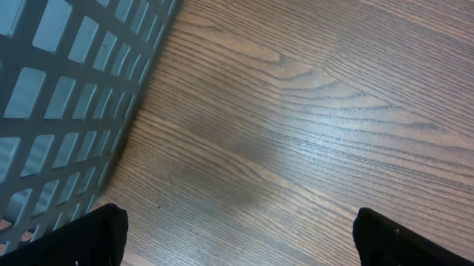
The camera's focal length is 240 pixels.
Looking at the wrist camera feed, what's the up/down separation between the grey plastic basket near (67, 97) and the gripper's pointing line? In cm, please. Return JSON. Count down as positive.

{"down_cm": -2.9}

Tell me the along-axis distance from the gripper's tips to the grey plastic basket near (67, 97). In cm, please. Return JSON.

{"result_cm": 6.7}

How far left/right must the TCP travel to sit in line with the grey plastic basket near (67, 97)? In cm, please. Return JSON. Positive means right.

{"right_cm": -10.1}

